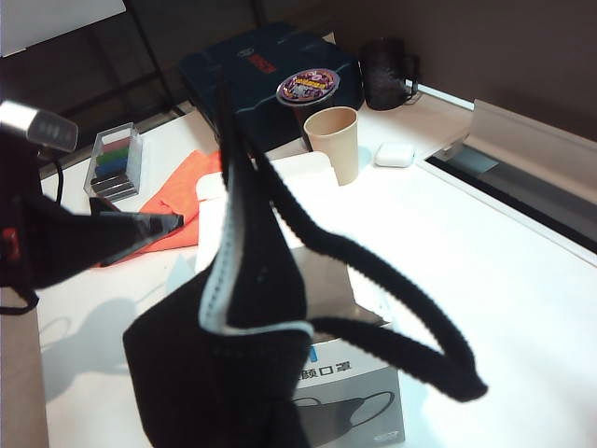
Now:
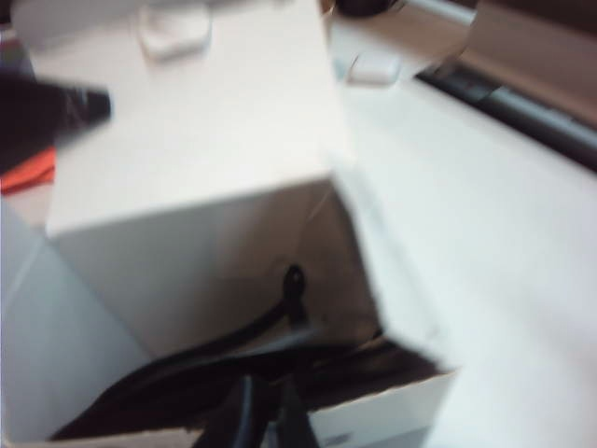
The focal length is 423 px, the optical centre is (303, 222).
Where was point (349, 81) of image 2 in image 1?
[374, 165]
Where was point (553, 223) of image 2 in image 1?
[529, 279]
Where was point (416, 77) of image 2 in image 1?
[427, 160]
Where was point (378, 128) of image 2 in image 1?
[396, 203]
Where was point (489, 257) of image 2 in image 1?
[477, 305]
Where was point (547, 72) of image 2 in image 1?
[532, 154]
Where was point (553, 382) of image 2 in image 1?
[519, 398]
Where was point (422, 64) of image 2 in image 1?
[433, 149]
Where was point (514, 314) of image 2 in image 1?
[493, 348]
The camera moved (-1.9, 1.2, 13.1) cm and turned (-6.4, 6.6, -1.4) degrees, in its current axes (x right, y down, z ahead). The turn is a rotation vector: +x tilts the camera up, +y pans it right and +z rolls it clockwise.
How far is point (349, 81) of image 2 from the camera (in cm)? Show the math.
In image 1: (374, 165)
Lens distortion: small
Without the rotation = (374, 165) rotated by (6.4, -6.6, 1.4) degrees = (328, 118)
Disparity in y = 118 − 81 = 37 px
Pixels from centre = 118 − 222 = -104 px
Depth = (focal length × move down − pixels from centre × move ahead) / disparity = (423 × 1.2 − (-104) × 13.1) / 37 = (507.6 − (-1362.4)) / 37 = 1870 / 37 = 50.5 cm
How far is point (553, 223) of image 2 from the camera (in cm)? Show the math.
In image 1: (529, 279)
Lens distortion: small
Without the rotation = (529, 279) rotated by (6.4, -6.6, 1.4) degrees = (467, 234)
Disparity in x = 467 − 553 = -86 px
Pixels from centre = 467 − 303 = 164 px
Depth = (focal length × move right − pixels from centre × move ahead) / disparity = (423 × (-1.9) − 164 × 13.1) / (-86) = (-803.7 − 2148.4) / (-86) = -2952.1 / (-86) = 34.3 cm
